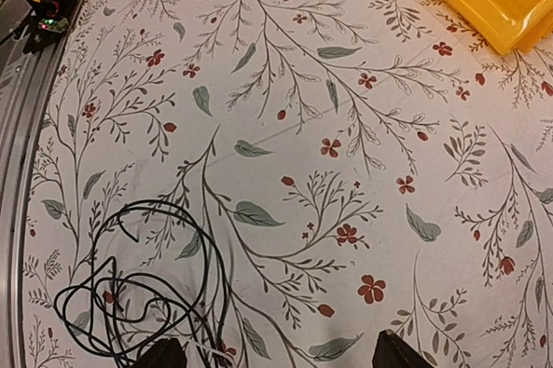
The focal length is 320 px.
(1) If a vertical line through the gripper splits the frame and I delete the piece holding the metal edge rail at (x=3, y=163), is it the left or right piece that gets deleted?
Solution: left
(2) If a spotlight crossed the photo starting at the right edge, would it light the yellow bin at (x=515, y=6) after or before lighting the centre?
Solution: before
(3) To slide the metal edge rail at (x=3, y=163) to the nearest side edge of the photo, which way should it move, left or right?
Solution: left
